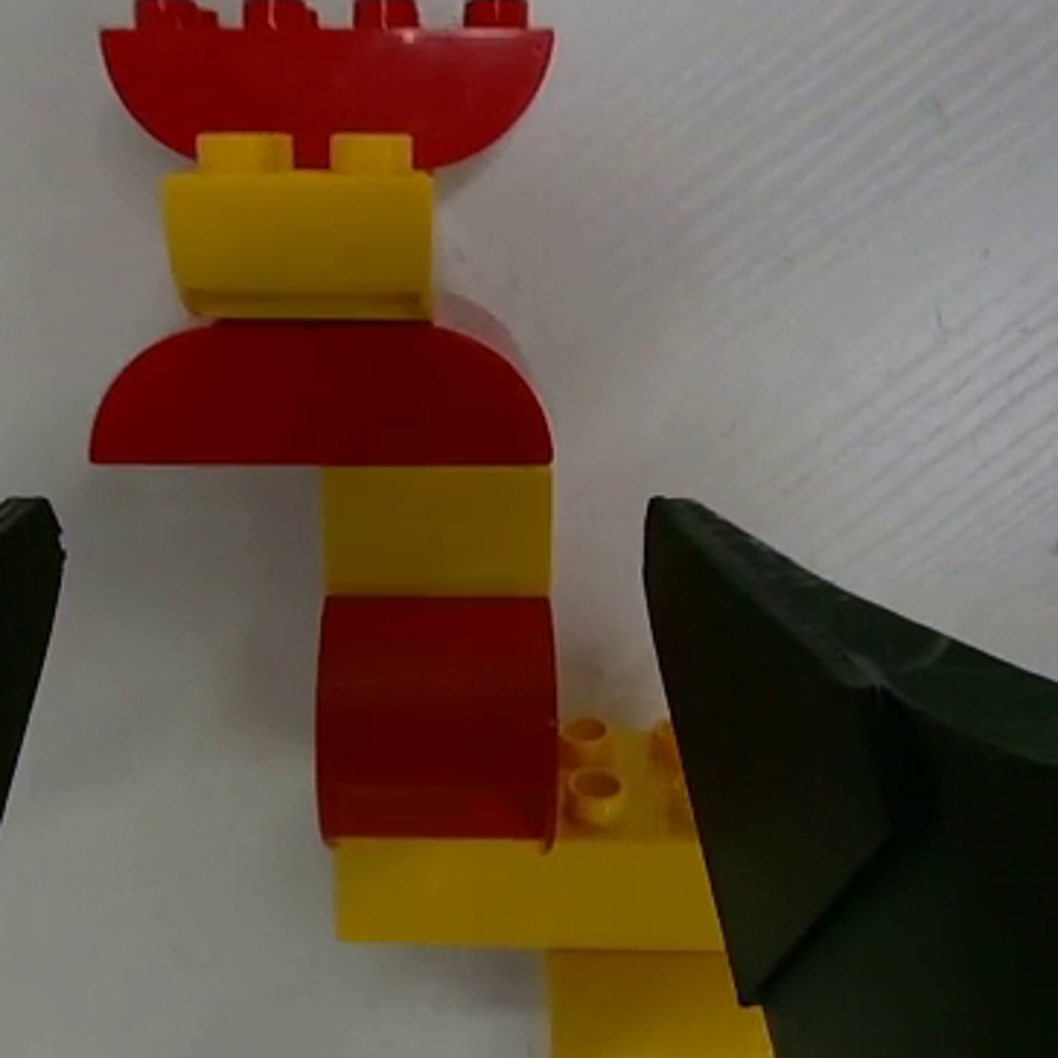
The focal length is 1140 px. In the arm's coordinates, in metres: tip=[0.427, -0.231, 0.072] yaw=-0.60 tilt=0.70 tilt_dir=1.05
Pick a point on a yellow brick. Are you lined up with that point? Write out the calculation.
Yellow brick: at (400, 529)
Spot straight below the gripper: (348, 506)
Gap right in the image ≈ 0.007 m
Gap up in the image ≈ -0.003 m
Image right, in the arm's axes = (cos(yaw), sin(yaw)) = (cos(-0.60), sin(-0.60)) = (0.825, -0.565)
Image up, in the arm's axes = (-sin(yaw), cos(yaw)) = (0.565, 0.825)
Move = gap right × image right + gap up × image up = 0.007 × (0.825, -0.565) + (-0.003) × (0.565, 0.825) = (0.004, -0.006) m
Goal = tip + move = (0.427, -0.231) + (0.004, -0.006) = (0.431, -0.237) m
Distance to move = √(0.004² + (-0.006)²) = 0.007 m
Lined up (within 0.02 m)? 0.007 < 0.02, so yes
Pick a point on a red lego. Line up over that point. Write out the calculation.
Red lego: at (453, 88)
Spot straight below the gripper: (348, 506)
Gap right in the image ≈ 0.013 m
Gap up in the image ≈ 0.056 m
Image right, in the arm's axes = (cos(yaw), sin(yaw)) = (cos(-0.60), sin(-0.60)) = (0.825, -0.565)
Image up, in the arm's axes = (-sin(yaw), cos(yaw)) = (0.565, 0.825)
Move = gap right × image right + gap up × image up = 0.013 × (0.825, -0.565) + 0.056 × (0.565, 0.825) = (0.042, 0.039) m
Goal = tip + move = (0.427, -0.231) + (0.042, 0.039) = (0.469, -0.192) m
Distance to move = √(0.042² + 0.039²) = 0.057 m
Lined up to begin with (within 0.02 m)? 0.057 ≥ 0.02, so no
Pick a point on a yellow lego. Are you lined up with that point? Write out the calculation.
Yellow lego: at (272, 237)
Spot straight below the gripper: (348, 506)
Gap right in the image ≈ -0.007 m
Gap up in the image ≈ 0.037 m
Image right, in the arm's axes = (cos(yaw), sin(yaw)) = (cos(-0.60), sin(-0.60)) = (0.825, -0.565)
Image up, in the arm's axes = (-sin(yaw), cos(yaw)) = (0.565, 0.825)
Move = gap right × image right + gap up × image up = -0.007 × (0.825, -0.565) + 0.037 × (0.565, 0.825) = (0.015, 0.034) m
Goal = tip + move = (0.427, -0.231) + (0.015, 0.034) = (0.442, -0.197) m
Distance to move = √(0.015² + 0.034²) = 0.037 m
Lined up (within 0.02 m)? 0.037 ≥ 0.02, so no
